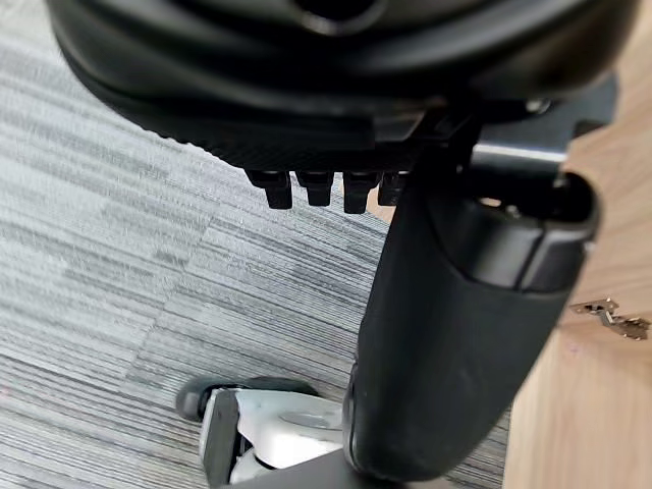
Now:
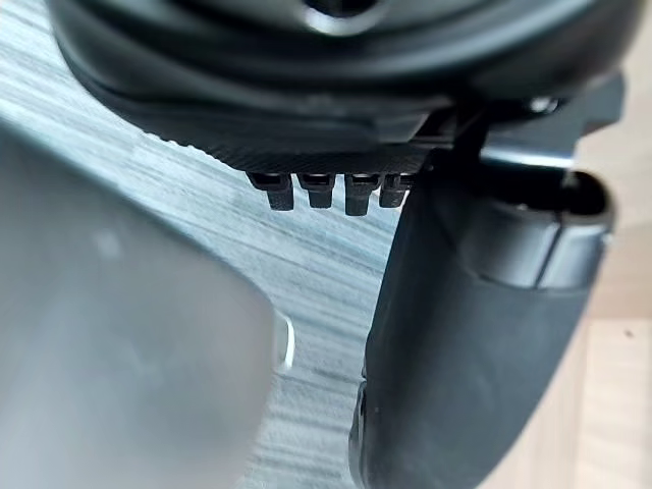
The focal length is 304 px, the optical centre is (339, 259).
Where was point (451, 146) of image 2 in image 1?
on the gripper
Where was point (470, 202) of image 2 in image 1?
on the gripper
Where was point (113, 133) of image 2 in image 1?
[193, 220]
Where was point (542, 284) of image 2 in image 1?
moved
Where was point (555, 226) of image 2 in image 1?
moved
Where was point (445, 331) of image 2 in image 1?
moved
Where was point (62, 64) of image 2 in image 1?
[151, 161]
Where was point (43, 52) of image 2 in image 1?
[135, 152]
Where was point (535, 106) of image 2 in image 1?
moved
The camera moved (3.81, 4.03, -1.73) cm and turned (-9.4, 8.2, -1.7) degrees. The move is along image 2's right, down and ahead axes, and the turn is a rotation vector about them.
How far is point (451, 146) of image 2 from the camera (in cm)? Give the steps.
Same point in image 1: it moves with the camera, so can't triangulate
Estimated depth ≈ 5.4 cm
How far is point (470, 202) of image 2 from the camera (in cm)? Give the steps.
Same point in image 1: it moves with the camera, so can't triangulate
Estimated depth ≈ 4.5 cm
